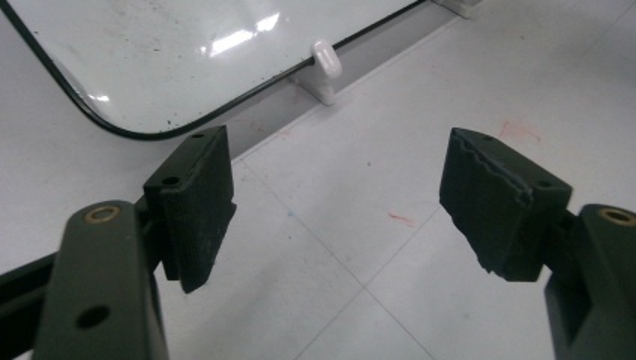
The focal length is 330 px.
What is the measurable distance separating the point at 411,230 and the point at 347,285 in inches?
1.79

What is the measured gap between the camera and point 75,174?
163 mm

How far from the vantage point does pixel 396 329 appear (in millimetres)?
140

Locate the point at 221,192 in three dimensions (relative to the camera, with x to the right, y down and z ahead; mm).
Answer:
(-29, 4, 98)

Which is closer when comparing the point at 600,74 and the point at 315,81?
the point at 315,81

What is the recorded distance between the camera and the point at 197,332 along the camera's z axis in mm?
130

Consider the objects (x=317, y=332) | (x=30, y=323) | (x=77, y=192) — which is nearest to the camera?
(x=30, y=323)

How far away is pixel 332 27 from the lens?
7.46 inches

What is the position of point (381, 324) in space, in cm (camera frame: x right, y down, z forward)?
(2.8, 6.3, 14.0)

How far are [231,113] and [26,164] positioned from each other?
10.6cm

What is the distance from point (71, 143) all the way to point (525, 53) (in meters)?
0.33

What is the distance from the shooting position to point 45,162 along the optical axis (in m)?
0.16

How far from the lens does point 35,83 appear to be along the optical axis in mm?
191

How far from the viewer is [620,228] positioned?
68 millimetres

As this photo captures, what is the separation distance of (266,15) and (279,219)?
0.10 meters

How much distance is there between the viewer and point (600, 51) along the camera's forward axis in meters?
0.28

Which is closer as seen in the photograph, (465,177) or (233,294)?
(465,177)

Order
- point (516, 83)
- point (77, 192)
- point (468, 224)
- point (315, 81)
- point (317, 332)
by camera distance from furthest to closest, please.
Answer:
point (516, 83) > point (315, 81) > point (77, 192) > point (317, 332) > point (468, 224)

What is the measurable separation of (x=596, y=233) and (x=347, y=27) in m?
0.17

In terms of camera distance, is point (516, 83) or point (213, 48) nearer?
point (213, 48)

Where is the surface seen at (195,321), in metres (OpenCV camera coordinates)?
(-0.049, 0.058, 0.132)

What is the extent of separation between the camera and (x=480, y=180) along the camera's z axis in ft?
0.30
